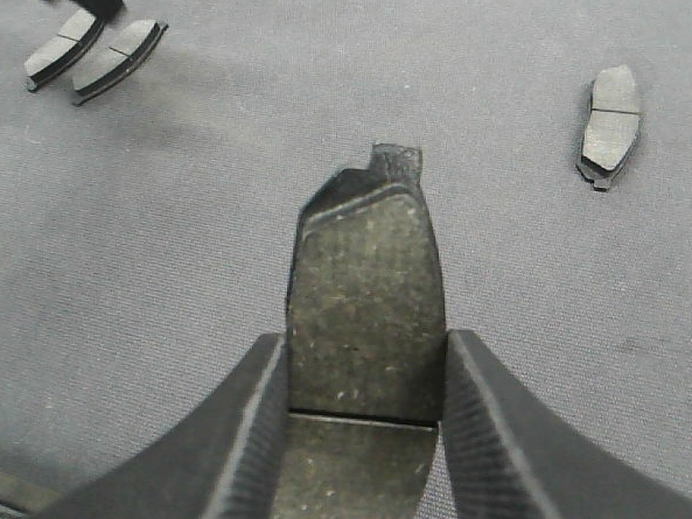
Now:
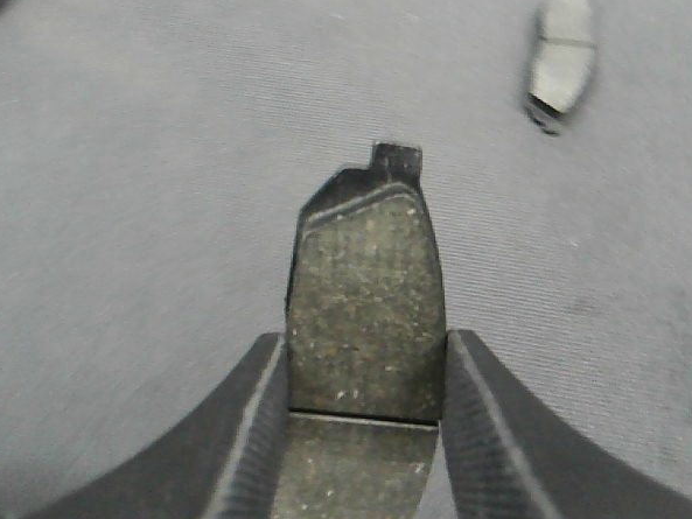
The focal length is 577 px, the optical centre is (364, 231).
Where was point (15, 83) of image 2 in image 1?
[132, 135]
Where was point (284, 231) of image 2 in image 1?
hidden
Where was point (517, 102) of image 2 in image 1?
[569, 162]
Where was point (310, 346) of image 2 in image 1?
moved
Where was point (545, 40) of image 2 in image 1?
[594, 110]
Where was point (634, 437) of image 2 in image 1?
[681, 472]
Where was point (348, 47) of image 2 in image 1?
[416, 112]
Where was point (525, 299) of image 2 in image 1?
[575, 336]
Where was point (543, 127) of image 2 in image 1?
[592, 184]
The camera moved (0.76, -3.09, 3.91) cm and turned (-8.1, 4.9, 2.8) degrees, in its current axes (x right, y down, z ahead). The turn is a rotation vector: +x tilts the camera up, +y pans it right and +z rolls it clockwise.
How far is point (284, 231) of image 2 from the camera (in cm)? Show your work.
Match in image 1: hidden, so can't triangulate
Estimated depth ≈ 35.3 cm
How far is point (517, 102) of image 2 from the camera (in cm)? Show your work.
Match in image 1: (569, 162)
Lens distortion: small
With the camera's turn undone = (569, 162) rotated by (8.1, -4.9, -2.8) degrees = (514, 71)
Parallax in y = 71 − 102 = -31 px
Pixels from centre = 71 − 231 = -160 px
Depth = (focal length × move down − pixels from centre × move ahead) / parallax = (577 × (-3.09) − (-160) × 3.91) / (-31) = (-1782.93 − (-625.6)) / (-31) = -1157.33 / (-31) = 37.3 cm
